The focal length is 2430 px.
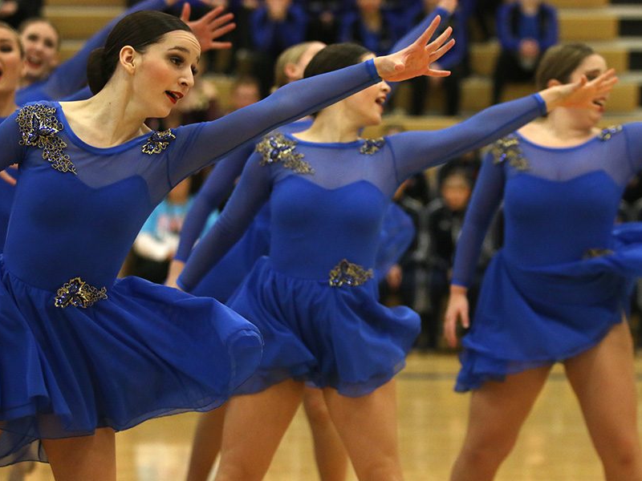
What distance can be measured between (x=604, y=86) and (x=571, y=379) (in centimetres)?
137

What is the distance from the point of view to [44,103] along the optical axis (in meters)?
6.44

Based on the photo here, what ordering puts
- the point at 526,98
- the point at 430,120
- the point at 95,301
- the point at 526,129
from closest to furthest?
the point at 95,301
the point at 526,98
the point at 526,129
the point at 430,120

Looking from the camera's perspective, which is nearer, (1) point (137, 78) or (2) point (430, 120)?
(1) point (137, 78)

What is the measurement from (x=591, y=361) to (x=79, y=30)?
16.6 m

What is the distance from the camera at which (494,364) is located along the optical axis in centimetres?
873

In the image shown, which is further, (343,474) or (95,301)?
(343,474)

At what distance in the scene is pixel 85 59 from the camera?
968cm

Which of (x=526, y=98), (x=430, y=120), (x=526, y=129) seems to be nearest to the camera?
(x=526, y=98)

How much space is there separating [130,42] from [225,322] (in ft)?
2.60

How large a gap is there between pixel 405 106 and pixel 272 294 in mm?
15258

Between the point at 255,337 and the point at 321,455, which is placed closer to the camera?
the point at 255,337

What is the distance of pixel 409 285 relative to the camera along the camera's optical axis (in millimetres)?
18719

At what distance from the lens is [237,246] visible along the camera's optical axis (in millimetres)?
9945

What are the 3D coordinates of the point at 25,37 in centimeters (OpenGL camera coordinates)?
(-136, 94, -1118)

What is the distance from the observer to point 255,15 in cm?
2241

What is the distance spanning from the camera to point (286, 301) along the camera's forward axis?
796 cm

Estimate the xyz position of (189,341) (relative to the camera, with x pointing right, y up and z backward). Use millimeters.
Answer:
(-356, -276, -6590)

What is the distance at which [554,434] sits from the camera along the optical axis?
523 inches

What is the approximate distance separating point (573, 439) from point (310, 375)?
17.9 feet

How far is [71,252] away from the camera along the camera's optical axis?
6.35m

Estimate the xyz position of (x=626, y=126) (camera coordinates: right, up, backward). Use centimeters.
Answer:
(113, 42, -902)

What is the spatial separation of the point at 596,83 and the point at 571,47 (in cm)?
133
